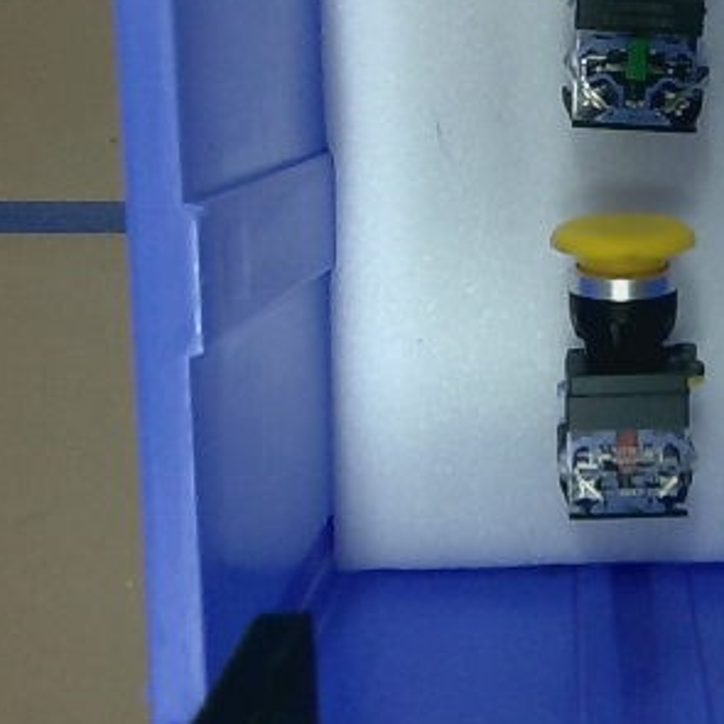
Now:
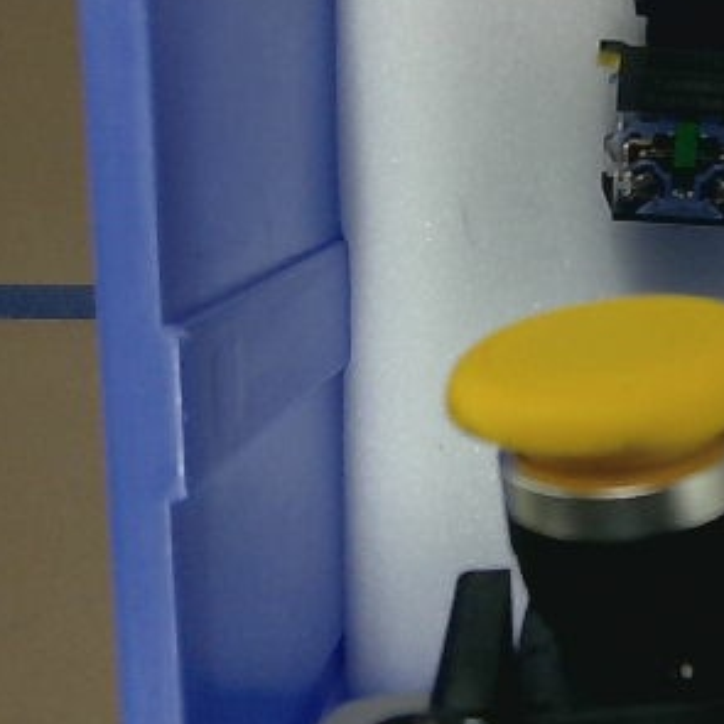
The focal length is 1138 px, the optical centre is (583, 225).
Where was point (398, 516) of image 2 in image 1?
[382, 405]
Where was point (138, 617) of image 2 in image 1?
[167, 457]
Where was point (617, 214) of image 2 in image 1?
[576, 123]
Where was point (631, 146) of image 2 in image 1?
[589, 61]
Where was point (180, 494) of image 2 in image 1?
[197, 350]
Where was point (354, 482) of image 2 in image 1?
[342, 374]
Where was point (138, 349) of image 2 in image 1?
[164, 225]
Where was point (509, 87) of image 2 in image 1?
[477, 14]
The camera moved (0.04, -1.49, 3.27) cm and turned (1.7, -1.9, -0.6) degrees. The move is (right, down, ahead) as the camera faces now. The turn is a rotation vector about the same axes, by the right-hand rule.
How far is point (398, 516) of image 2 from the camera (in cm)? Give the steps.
In image 1: (382, 405)
Lens distortion: small
With the camera's turn undone = (382, 405) rotated by (-1.7, 1.9, 0.6) degrees = (418, 437)
Disparity in y = 437 - 516 = -79 px
Pixels from centre = 437 - 225 = 212 px
Depth = (focal length * move down - pixels from centre * move ahead) / disparity = (1138 * (-1.49) - 212 * 3.27) / (-79) = (-1695.62 - 693.24) / (-79) = -2388.86 / (-79) = 30.2 cm
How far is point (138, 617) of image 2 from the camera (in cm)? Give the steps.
In image 1: (167, 457)
Lens distortion: small
With the camera's turn undone = (167, 457) rotated by (-1.7, 1.9, 0.6) degrees = (204, 485)
Disparity in y = 485 - 617 = -132 px
Pixels from centre = 485 - 225 = 260 px
Depth = (focal length * move down - pixels from centre * move ahead) / disparity = (1138 * (-1.49) - 260 * 3.27) / (-132) = (-1695.62 - 850.2) / (-132) = -2545.82 / (-132) = 19.3 cm
